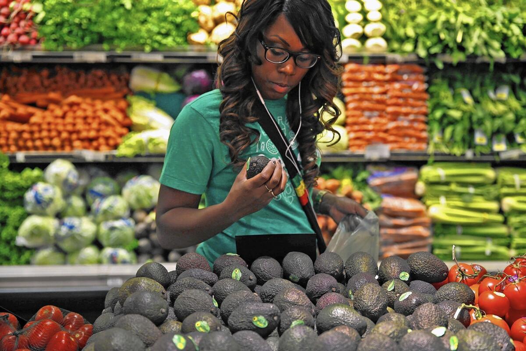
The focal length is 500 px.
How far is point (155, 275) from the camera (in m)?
1.343
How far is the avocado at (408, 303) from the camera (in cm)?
120.1
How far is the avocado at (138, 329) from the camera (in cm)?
101.2
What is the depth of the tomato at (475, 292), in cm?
145.8
